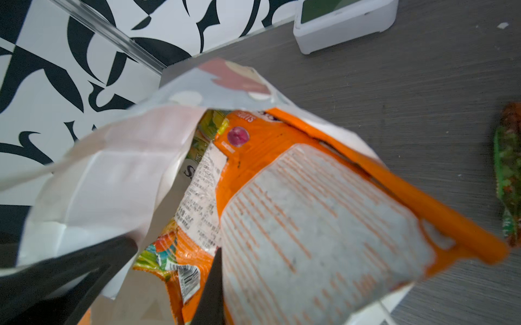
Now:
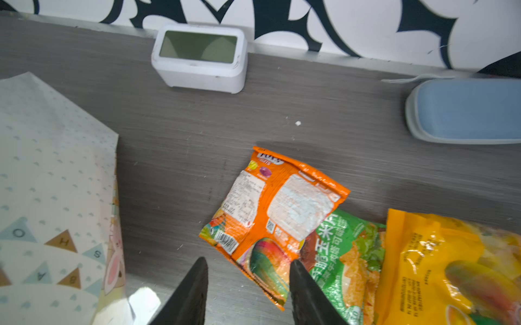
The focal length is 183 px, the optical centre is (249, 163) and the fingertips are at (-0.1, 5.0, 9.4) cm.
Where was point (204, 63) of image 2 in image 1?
[350, 6]
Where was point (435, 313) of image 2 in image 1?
out of view
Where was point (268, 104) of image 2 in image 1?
[439, 23]
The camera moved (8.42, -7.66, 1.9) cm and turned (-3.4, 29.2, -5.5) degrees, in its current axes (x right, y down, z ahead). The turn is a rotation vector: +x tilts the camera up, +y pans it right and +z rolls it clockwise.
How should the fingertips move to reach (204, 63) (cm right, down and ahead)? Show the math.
Match in image 1: (350, 6)
Lens distortion: small
Corrected for the turn = (350, 6) rotated by (3.4, -29.2, 5.5) degrees = (263, 17)
Parallax in x = 263 - 204 = 59 px
Pixels from centre = 263 - 249 = 14 px
Depth = (focal length * move right - pixels from centre * move ahead) / parallax = (183 * 8.42 - 14 * 1.9) / 59 = (1540.86 - 26.6) / 59 = 1514.26 / 59 = 25.7 cm
Right of the camera ≈ -6.4 cm
Down from the camera ≈ -13.2 cm
From the fingertips = (right, down, depth) - fingertips = (-6.4, -13.2, 25.7) - (-0.1, 5.0, 9.4) = (-6.3, -18.2, 16.3) cm
Would closing now pinch that exact spot? no
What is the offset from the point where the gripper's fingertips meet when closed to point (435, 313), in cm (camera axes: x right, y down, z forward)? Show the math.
Match in image 1: out of view, so can't triangulate
Depth by eye ≈ 18.4 cm
Right of the camera ≈ 18.9 cm
Down from the camera ≈ 14.2 cm
From the fingertips = (right, down, depth) - fingertips = (18.9, 14.2, 18.4) - (-0.1, 5.0, 9.4) = (19.0, 9.2, 9.0) cm
Would closing now pinch that exact spot? no
